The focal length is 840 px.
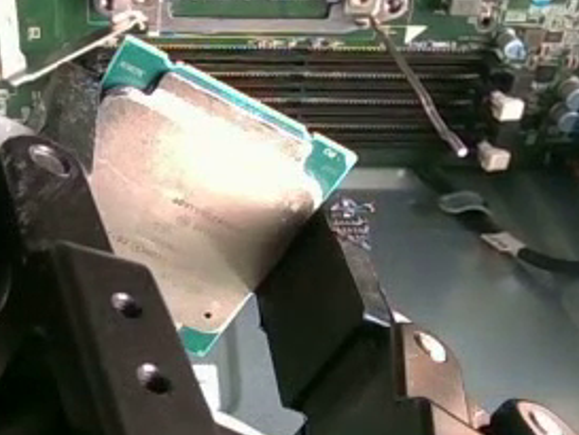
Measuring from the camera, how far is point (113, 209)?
0.143 m

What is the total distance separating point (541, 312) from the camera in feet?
0.898

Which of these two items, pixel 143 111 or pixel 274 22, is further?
pixel 274 22

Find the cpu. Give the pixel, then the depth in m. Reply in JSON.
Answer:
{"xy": [196, 194], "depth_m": 0.144}

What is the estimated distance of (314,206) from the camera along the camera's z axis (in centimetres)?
14.9

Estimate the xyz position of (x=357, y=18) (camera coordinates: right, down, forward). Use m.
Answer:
(0.021, -0.066, 0.286)

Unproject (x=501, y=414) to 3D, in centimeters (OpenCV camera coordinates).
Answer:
(2.8, 2.6, 11.8)

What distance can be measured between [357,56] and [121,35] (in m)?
0.081

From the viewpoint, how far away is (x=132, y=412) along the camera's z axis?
74 mm

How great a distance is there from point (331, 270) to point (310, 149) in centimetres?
2.2

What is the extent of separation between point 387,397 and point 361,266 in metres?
0.030

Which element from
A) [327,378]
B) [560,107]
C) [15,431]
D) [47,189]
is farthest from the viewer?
[560,107]

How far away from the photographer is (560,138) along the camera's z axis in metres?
0.325

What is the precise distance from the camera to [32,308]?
91 millimetres

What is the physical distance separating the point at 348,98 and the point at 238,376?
11.8 centimetres

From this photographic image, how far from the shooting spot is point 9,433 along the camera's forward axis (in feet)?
0.244

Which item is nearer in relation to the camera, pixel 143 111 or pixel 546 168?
pixel 143 111

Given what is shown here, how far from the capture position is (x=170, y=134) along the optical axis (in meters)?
0.139
